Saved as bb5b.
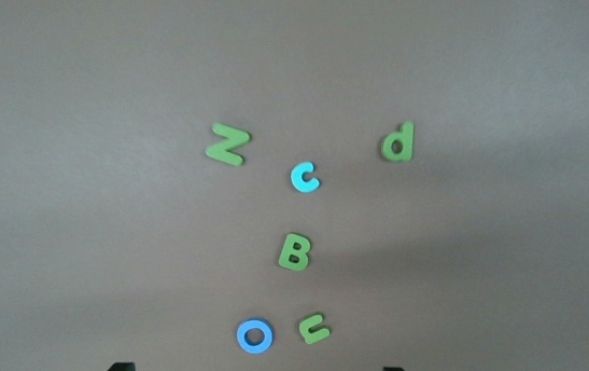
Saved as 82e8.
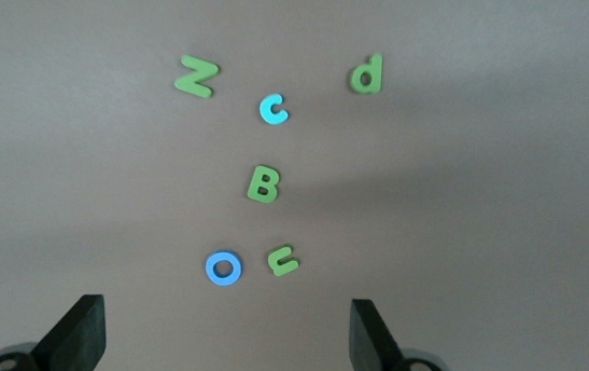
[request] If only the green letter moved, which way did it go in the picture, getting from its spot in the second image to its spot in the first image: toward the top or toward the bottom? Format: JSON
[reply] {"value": "toward the bottom"}
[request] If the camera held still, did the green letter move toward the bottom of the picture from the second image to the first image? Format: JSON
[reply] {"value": "yes"}
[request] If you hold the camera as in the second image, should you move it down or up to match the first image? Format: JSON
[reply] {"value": "up"}
